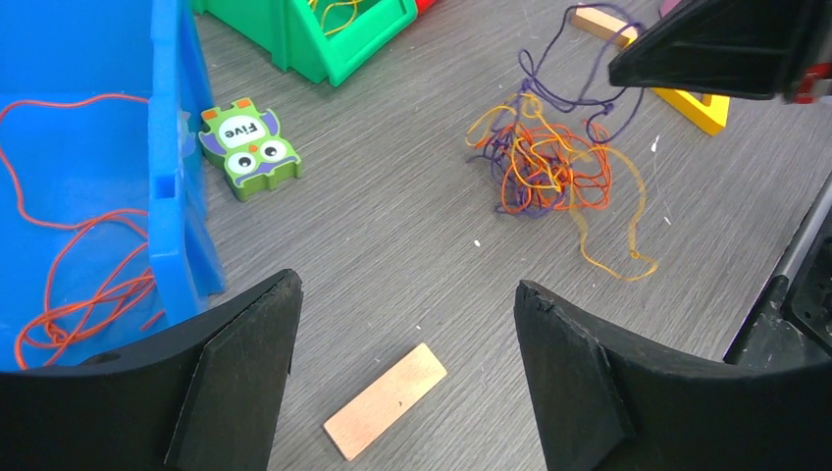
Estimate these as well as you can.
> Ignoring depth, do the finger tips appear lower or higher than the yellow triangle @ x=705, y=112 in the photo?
Lower
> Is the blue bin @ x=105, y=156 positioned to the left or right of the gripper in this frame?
left
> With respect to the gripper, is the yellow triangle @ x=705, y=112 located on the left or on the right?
right
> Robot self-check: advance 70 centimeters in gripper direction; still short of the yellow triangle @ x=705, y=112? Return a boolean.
False
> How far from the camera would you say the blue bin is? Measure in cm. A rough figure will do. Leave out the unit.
28
